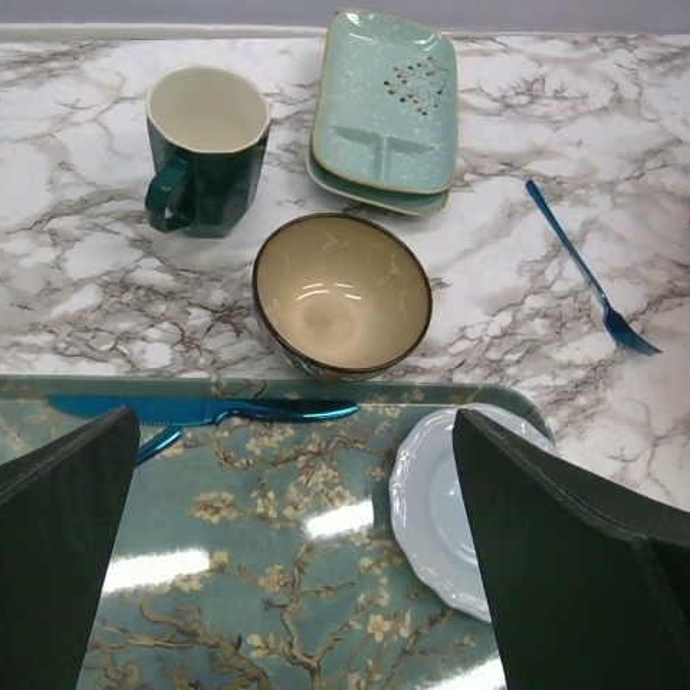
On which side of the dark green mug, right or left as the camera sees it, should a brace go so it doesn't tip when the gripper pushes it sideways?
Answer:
left
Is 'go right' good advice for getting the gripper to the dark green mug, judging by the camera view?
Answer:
no
